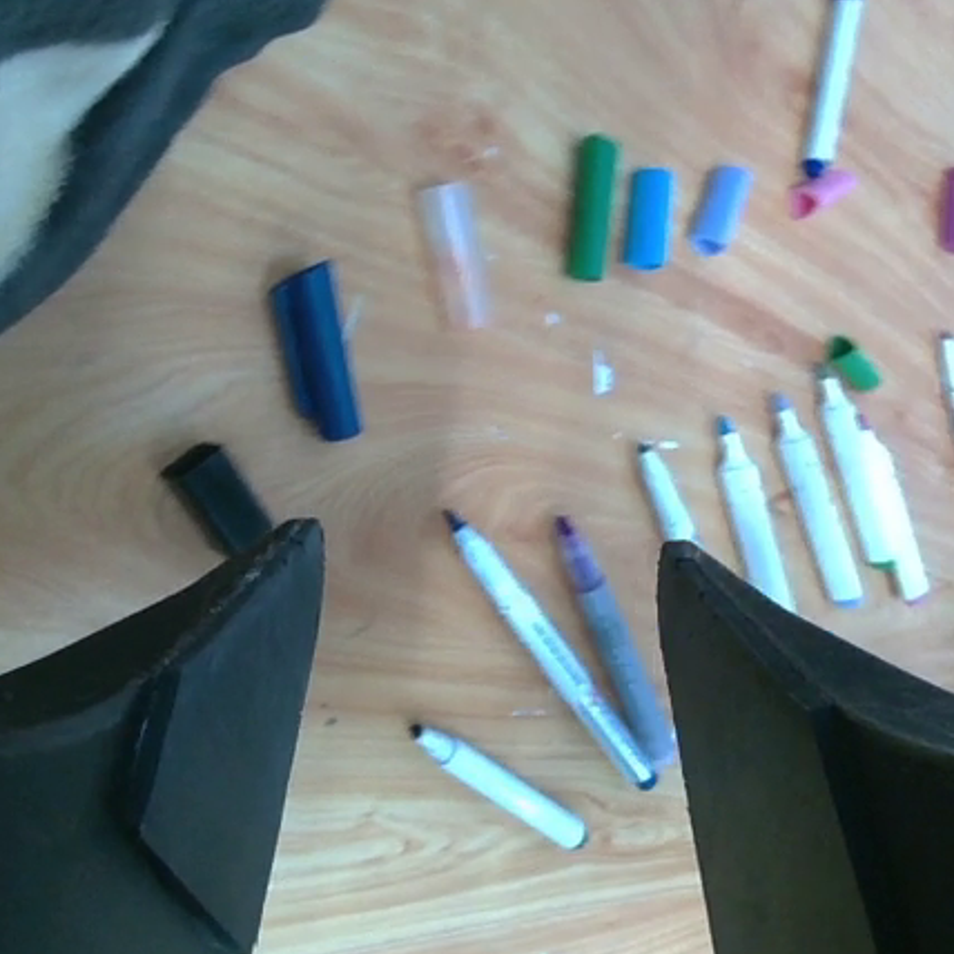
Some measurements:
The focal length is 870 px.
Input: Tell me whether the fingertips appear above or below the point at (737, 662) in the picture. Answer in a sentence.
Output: The fingertips appear above the point at (737, 662) in the picture.
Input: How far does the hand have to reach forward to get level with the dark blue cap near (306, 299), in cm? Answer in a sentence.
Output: Depth-wise, along the approach, the dark blue cap near (306, 299) lies in front of the fingers by 7.0 cm.
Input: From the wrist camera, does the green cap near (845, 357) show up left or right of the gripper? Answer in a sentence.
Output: In this image, the green cap near (845, 357) sits on the gripper's right.
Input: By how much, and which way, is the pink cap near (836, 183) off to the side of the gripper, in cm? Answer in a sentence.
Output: The left/right gap between the gripper fingers and the pink cap near (836, 183) measures 13.4 cm to the right.
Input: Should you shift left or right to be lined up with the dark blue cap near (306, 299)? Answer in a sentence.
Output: In this image, the dark blue cap near (306, 299) sits on the gripper's left.
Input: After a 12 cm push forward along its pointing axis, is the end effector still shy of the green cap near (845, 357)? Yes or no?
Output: yes
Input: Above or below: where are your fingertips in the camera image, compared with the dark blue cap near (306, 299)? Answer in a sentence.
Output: The fingertips appear below the dark blue cap near (306, 299) in the camera image.
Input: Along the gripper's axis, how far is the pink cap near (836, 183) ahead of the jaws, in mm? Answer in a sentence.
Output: Depth-wise, along the approach, the pink cap near (836, 183) lies in front of the fingers by 222 mm.
